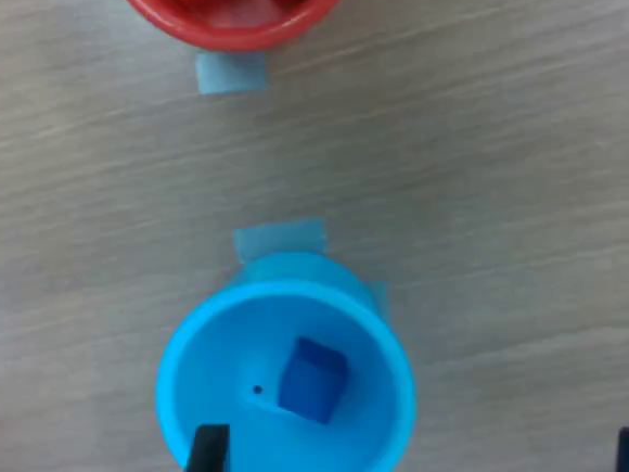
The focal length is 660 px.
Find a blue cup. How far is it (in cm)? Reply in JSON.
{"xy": [225, 360], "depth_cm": 31.9}
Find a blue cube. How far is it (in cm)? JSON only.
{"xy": [315, 379], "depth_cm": 29.9}
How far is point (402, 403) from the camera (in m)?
0.251
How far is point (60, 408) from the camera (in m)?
0.347
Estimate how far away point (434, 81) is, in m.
0.299
